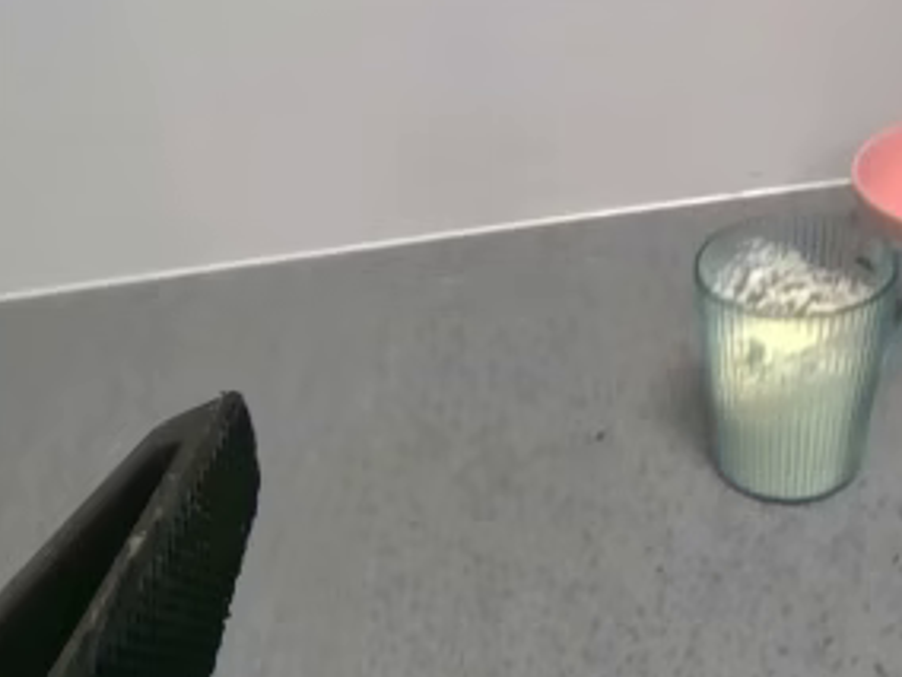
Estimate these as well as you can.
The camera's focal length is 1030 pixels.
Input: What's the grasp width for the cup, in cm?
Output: 8
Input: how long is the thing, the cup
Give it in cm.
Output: 13
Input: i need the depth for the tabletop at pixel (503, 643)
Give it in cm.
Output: 44
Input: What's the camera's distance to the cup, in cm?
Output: 41
